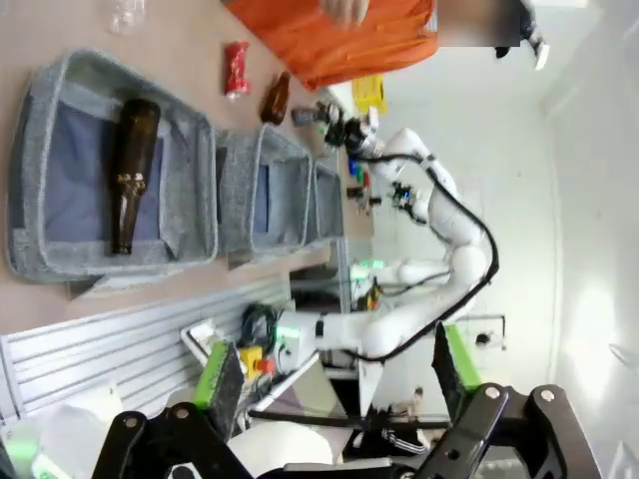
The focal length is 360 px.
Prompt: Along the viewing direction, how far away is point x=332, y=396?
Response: The camera is 140.1 cm from point x=332, y=396.

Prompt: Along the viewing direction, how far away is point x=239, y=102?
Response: The camera is 72.3 cm from point x=239, y=102.

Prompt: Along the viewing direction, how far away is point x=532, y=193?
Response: The camera is 330.3 cm from point x=532, y=193.

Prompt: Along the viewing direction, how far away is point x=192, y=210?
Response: The camera is 51.4 cm from point x=192, y=210.

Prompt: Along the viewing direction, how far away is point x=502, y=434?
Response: The camera is 8.9 cm from point x=502, y=434.

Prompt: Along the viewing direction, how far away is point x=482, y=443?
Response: The camera is 7.3 cm from point x=482, y=443.

